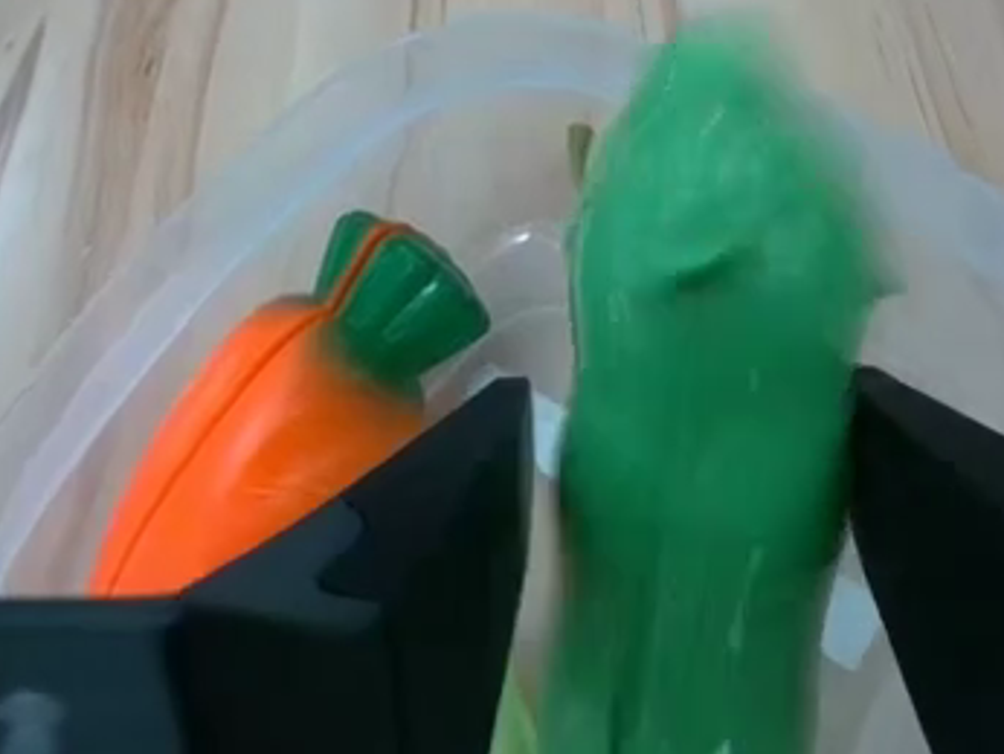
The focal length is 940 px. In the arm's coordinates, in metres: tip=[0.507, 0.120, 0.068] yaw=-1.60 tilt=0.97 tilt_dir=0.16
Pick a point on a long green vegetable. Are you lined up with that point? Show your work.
Long green vegetable: pixel (729, 279)
Going straight down, the gripper lands at: (755, 563)
Offset right in the image ≈ 0.011 m, ignoring height (the point only appears left of the landing spot because of the viewpoint)
Offset up in the image ≈ -0.003 m
Image right, in the arm's axes = (cos(yaw), sin(yaw)) = (cos(-1.60), sin(-1.60)) = (-0.029, -1.000)
Image up, in the arm's axes = (-sin(yaw), cos(yaw)) = (1.000, -0.029)
Move = offset right × image right + offset up × image up = 0.011 × (-0.029, -1.000) + (-0.003) × (1.000, -0.029) = (-0.003, -0.011) m
New position = tip + move = (0.507, 0.120) + (-0.003, -0.011) = (0.504, 0.109) m
Distance to move = √((-0.003)² + (-0.011)²) = 0.011 m
Lined up (within 0.02 m)? 0.011 < 0.02, so yes
